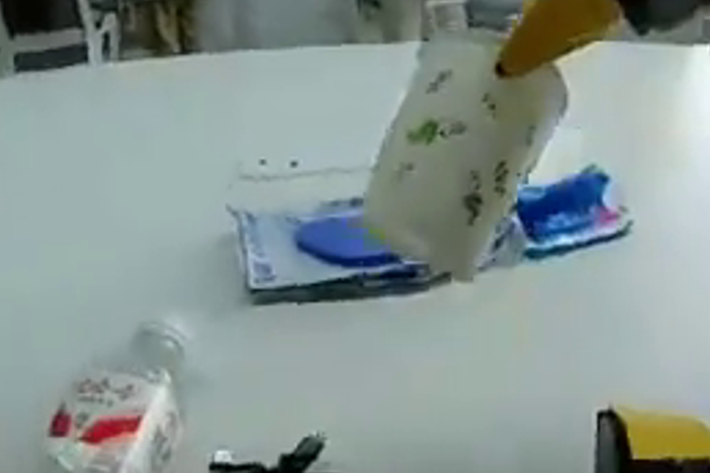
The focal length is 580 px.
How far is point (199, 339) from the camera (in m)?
0.360
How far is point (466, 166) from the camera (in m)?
0.194
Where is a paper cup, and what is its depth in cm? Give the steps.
Pixel: (469, 130)
Opposite edges: (404, 255), (494, 75)
Span in the image = √((494 − 404)² + (255 − 75)²) = 201 px
Actual span ≈ 7.2 cm
Depth = focal length × actual span / span in the image = 580 × 7.2 / 201 = 20.8 cm
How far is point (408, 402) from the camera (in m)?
0.301
